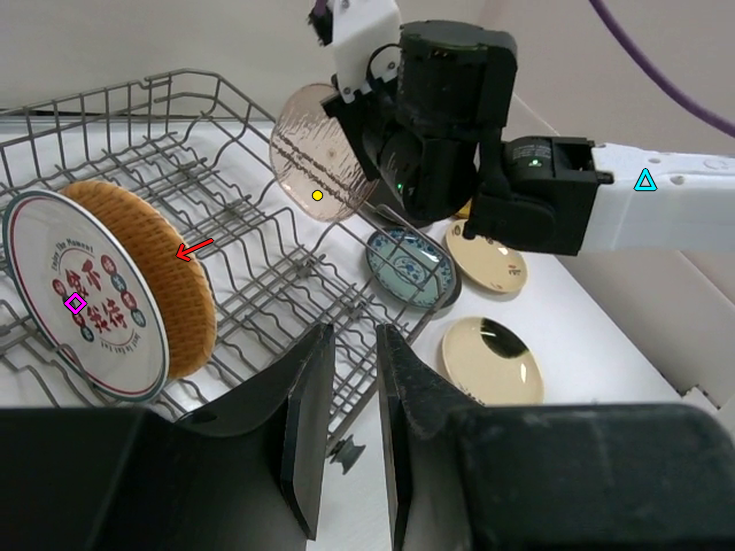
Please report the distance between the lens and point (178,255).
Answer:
about 0.315 m
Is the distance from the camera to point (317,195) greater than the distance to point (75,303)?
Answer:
yes
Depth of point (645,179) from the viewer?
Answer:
about 0.268 m
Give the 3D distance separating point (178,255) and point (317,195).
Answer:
about 0.233 m
